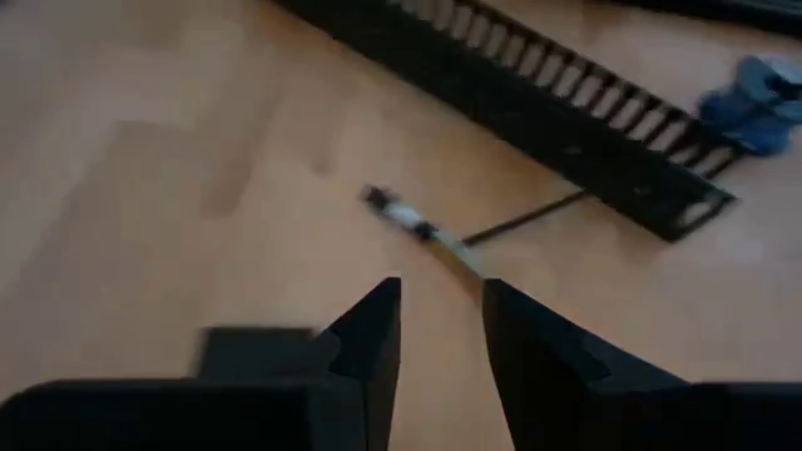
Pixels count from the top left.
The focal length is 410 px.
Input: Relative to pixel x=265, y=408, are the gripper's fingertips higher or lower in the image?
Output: Higher.
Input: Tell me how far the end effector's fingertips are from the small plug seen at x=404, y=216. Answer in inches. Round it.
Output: 5 in.
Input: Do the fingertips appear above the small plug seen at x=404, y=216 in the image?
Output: No.
